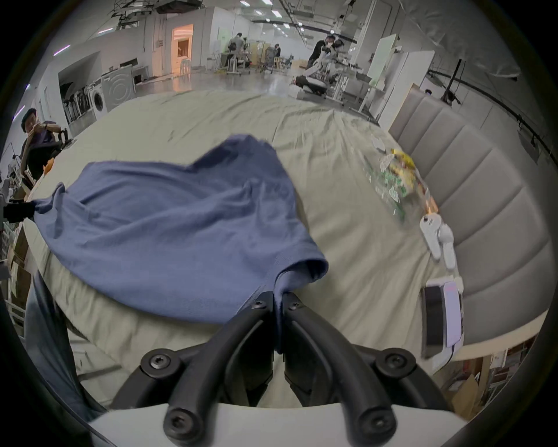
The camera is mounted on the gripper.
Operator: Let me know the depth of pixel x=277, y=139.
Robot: 42.5 centimeters
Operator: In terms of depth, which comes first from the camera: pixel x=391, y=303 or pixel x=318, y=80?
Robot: pixel x=391, y=303
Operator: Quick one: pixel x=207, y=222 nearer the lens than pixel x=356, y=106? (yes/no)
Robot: yes
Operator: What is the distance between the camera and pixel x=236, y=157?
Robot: 32.1 centimeters
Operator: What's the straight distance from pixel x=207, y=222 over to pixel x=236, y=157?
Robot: 16.2 centimeters
